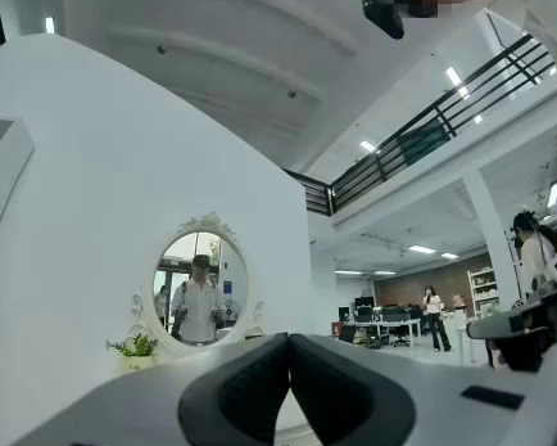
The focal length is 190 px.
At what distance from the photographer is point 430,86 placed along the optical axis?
3.163 metres

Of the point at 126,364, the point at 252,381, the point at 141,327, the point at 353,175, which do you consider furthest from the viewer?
the point at 353,175

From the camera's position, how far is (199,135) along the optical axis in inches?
49.23

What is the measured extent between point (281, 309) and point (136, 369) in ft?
2.510

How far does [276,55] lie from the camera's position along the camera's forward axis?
354.6cm

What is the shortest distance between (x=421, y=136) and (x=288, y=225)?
10.183 feet

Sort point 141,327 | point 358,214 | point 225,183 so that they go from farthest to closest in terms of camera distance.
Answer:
point 358,214, point 225,183, point 141,327

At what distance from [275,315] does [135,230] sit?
85.0cm

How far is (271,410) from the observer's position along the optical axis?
71 mm

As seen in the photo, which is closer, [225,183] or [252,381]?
[252,381]

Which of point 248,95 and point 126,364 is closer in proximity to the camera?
point 126,364

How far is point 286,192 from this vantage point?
56.62 inches

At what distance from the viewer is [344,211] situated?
3.537m

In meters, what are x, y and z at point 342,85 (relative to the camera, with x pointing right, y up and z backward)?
(1.483, 3.322, -4.023)

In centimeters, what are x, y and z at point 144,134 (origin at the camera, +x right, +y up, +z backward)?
(-84.9, 56.9, -105.2)

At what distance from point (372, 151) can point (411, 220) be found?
61.51 inches

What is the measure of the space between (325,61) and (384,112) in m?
1.831

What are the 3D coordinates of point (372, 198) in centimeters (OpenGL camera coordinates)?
(154.7, 41.6, -299.1)

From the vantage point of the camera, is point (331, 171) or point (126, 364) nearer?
point (126, 364)

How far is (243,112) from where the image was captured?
4766 millimetres

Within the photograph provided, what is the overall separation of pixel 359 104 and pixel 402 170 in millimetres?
2109

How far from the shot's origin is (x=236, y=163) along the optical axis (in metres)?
1.309

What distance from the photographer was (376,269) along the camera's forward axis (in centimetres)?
573.5
